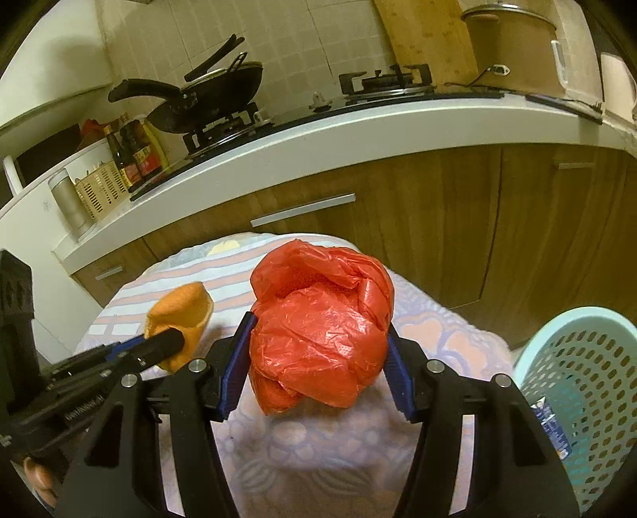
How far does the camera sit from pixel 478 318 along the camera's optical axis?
48.5cm

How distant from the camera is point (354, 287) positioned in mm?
113

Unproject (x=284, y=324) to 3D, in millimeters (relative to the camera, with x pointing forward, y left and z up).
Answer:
(101, 14, -27)

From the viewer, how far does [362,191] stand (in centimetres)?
30.3

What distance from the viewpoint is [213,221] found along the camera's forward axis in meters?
0.33

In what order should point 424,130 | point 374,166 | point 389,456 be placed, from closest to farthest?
point 389,456
point 424,130
point 374,166

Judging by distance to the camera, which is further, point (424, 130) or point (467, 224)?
point (467, 224)

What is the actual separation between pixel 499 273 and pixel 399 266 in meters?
0.23

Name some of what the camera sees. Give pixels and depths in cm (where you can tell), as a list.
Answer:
- crumpled red plastic bag (318, 330)
- light blue perforated basket (577, 398)
- cloth (318, 450): 11.3 cm

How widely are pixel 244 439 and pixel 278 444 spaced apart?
1.07 inches

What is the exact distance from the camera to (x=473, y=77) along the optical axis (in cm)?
51.3

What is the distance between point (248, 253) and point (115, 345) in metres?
0.19

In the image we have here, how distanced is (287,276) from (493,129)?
1.012ft

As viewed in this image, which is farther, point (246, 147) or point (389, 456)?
point (246, 147)

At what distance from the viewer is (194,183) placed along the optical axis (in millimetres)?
283

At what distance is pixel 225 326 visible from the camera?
21.3cm

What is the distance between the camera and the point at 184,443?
4.2cm

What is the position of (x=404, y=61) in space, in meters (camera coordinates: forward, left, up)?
(0.533, -0.265, 0.607)
